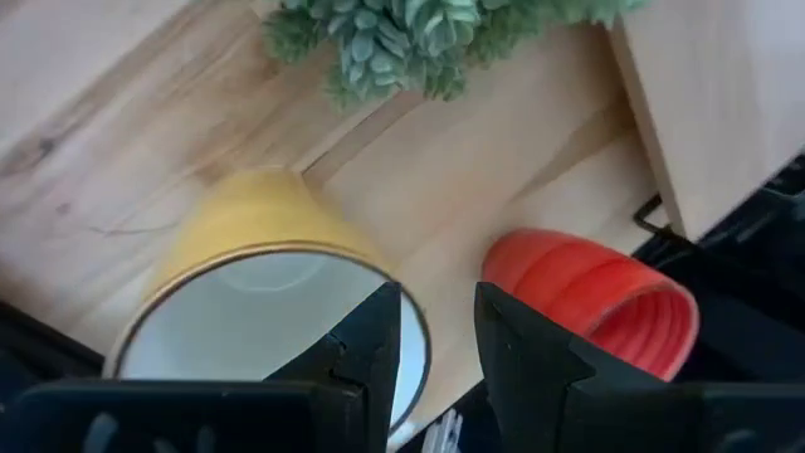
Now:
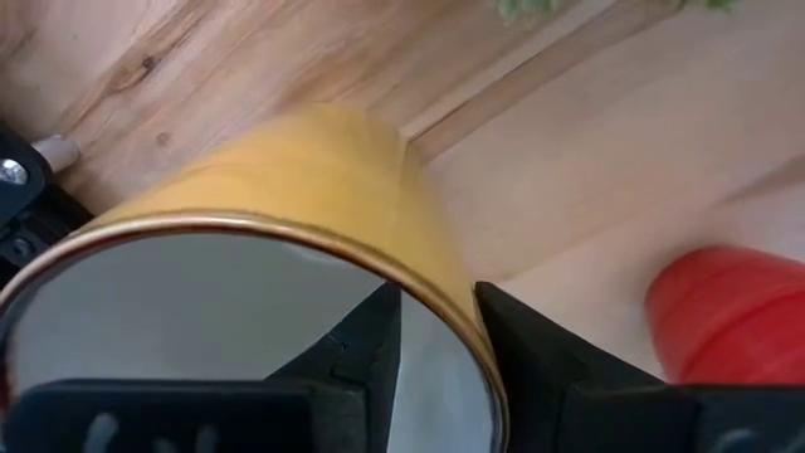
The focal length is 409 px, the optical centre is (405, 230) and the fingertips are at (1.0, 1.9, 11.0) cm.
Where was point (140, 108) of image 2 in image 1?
[39, 185]
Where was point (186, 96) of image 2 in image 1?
[86, 170]
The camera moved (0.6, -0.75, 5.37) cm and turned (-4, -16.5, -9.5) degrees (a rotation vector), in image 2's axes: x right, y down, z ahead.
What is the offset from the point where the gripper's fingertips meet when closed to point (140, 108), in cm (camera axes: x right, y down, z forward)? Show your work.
Same point in image 1: (39, 185)
Lens distortion: small
Corrected for the turn = (39, 185) rotated by (4, 16.5, 9.5) degrees = (220, 125)
Disparity in x = 220 - 140 = 80 px
Pixels from centre = 220 - 405 = -185 px
Depth = (focal length × move right - pixels from centre × move ahead) / disparity = (409 × 0.6 - (-185) × 5.37) / 80 = (245.4 - (-993.45)) / 80 = 1238.85 / 80 = 15.5 cm
Right of the camera ≈ -10.2 cm
Down from the camera ≈ -4.7 cm
Offset = (right, down, depth) - fingertips = (-10.2, -4.7, 15.5) - (1.0, 1.9, 11.0) = (-11.2, -6.6, 4.5) cm
Between the fingers? no
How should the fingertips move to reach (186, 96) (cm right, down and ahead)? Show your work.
Same point in image 1: (86, 170)
Lens distortion: small
Corrected for the turn = (86, 170) rotated by (4, 16.5, 9.5) degrees = (254, 116)
Disparity in x = 254 - 186 = 68 px
Pixels from centre = 254 - 405 = -151 px
Depth = (focal length × move right - pixels from centre × move ahead) / disparity = (409 × 0.6 - (-151) × 5.37) / 68 = (245.4 - (-810.87)) / 68 = 1056.27 / 68 = 15.5 cm
Right of the camera = (x - centre x) × depth / focal length = (186 - 405) × 15.5 / 409 = -8.3 cm
Down from the camera = (y - centre y) × depth / focal length = (96 - 230) × 15.5 / 409 = -5.1 cm
Offset = (right, down, depth) - fingertips = (-8.3, -5.1, 15.5) - (1.0, 1.9, 11.0) = (-9.3, -7.0, 4.5) cm
Between the fingers? no
